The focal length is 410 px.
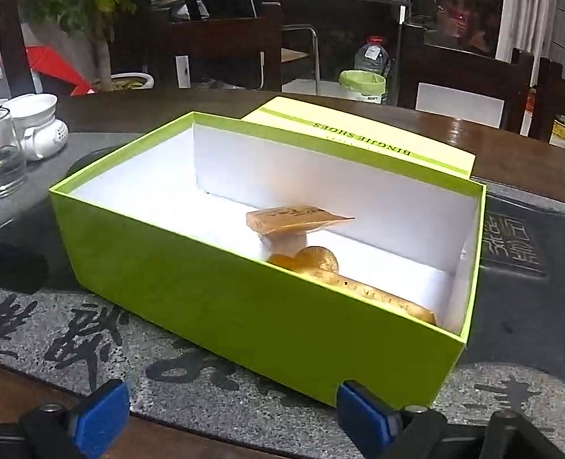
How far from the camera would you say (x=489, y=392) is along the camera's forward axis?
9.94 inches

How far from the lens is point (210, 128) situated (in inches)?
15.55

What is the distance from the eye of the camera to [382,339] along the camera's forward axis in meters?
0.19

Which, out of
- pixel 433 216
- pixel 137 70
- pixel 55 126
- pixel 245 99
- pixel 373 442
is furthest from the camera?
pixel 137 70

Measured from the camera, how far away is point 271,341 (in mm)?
232

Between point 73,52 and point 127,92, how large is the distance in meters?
0.88

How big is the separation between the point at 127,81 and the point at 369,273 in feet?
5.22

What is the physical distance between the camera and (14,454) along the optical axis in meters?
0.07

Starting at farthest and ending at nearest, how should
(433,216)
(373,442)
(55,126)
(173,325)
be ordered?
1. (55,126)
2. (433,216)
3. (173,325)
4. (373,442)

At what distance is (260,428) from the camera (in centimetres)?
22.8

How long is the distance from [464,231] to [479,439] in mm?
271

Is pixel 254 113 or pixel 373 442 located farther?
pixel 254 113

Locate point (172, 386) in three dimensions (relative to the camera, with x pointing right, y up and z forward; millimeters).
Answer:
(-70, -100, 247)

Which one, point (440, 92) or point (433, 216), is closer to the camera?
point (433, 216)

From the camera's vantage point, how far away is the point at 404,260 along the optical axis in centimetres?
36.3

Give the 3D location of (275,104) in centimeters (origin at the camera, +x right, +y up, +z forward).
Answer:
(-0.7, 17.2, 55.6)

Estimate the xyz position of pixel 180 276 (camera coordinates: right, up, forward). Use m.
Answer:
(-0.061, -0.027, 0.241)

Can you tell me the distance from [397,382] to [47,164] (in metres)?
0.51

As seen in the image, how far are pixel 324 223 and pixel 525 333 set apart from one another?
19.5 centimetres

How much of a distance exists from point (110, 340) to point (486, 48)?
4043 mm

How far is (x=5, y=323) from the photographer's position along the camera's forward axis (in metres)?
0.28

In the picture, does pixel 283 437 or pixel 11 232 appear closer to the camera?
pixel 283 437

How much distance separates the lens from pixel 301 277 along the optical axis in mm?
198
